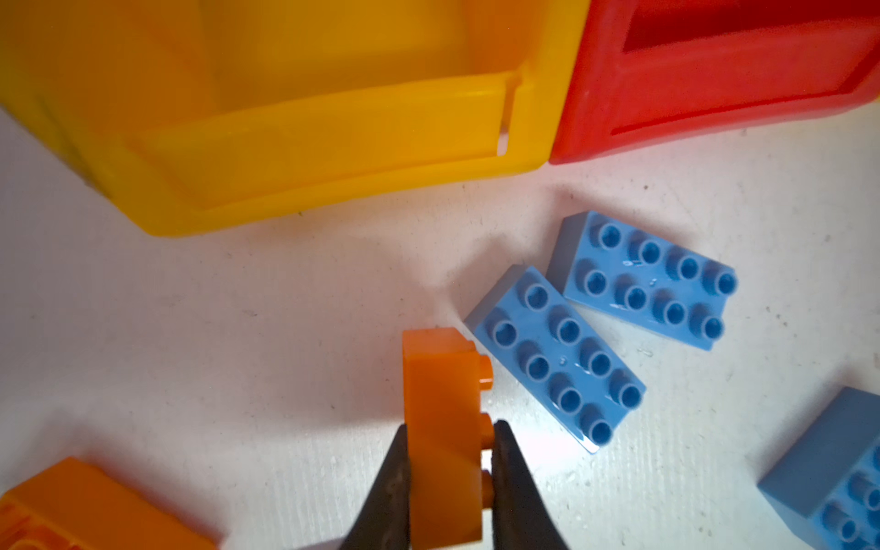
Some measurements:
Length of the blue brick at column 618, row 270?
roughly 2.6in
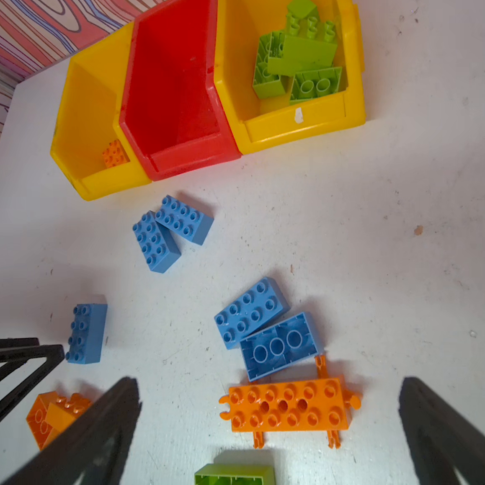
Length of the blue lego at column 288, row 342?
roughly 2.7in
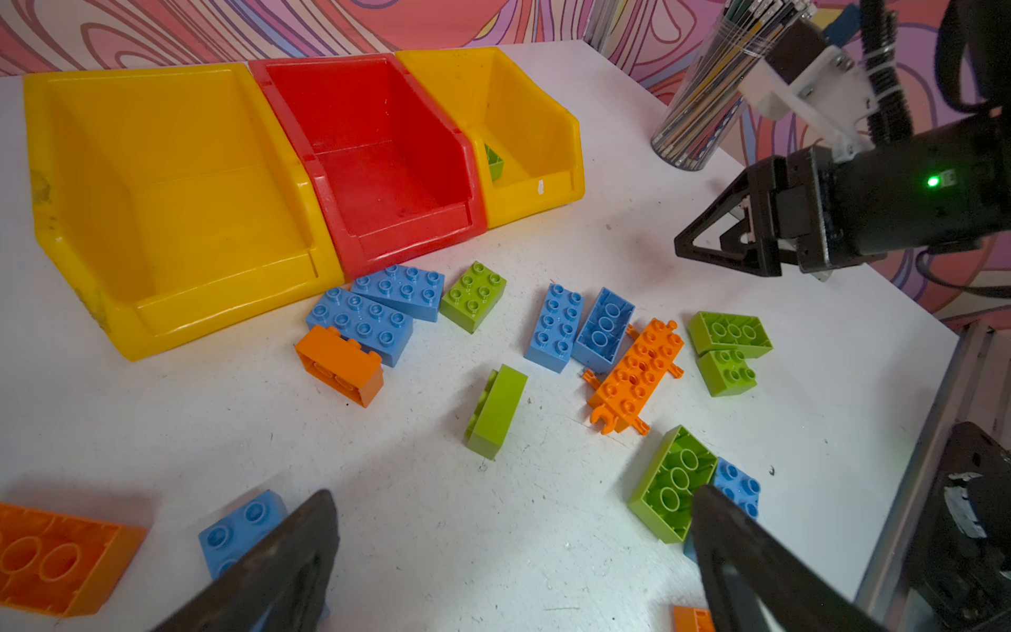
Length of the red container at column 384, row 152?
roughly 7.4in
